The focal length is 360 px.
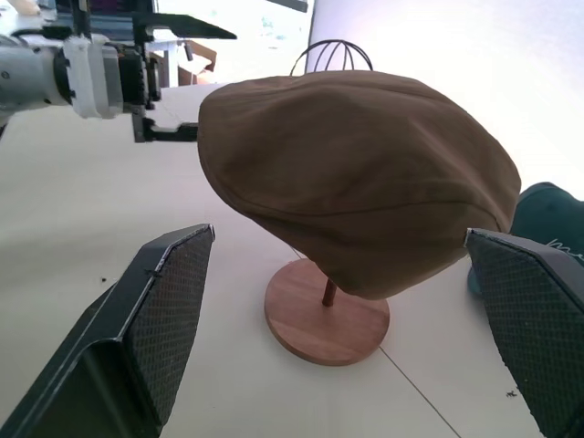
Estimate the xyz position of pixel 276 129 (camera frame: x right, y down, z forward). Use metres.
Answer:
(-0.008, -0.058, 0.234)

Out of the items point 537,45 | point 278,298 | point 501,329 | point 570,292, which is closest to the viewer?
point 570,292

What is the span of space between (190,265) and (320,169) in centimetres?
14.7

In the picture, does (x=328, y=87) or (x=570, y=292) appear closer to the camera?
(x=570, y=292)

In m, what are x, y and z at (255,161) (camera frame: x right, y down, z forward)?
(-0.022, -0.037, 0.234)

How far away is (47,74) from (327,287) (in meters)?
0.314

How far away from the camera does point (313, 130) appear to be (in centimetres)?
22.7

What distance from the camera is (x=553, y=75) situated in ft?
1.979

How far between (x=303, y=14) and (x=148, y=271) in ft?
4.067

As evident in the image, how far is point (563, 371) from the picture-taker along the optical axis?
65 mm

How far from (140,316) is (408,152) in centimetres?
17.6

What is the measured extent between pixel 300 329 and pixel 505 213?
223 millimetres

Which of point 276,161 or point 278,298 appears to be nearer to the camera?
point 276,161

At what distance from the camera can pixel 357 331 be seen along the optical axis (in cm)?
37.7

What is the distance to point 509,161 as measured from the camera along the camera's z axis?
244 mm

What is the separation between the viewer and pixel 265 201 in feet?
0.747

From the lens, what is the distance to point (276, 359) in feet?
1.157

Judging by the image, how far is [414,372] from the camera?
358mm

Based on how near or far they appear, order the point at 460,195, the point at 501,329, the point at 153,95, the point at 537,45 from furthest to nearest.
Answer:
the point at 537,45, the point at 153,95, the point at 460,195, the point at 501,329

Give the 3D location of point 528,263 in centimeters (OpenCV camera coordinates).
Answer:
(5.1, 0.9, 7.6)

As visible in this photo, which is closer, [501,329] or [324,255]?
[501,329]

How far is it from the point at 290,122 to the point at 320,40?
1.004 meters

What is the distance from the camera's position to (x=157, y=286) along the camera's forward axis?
68 millimetres
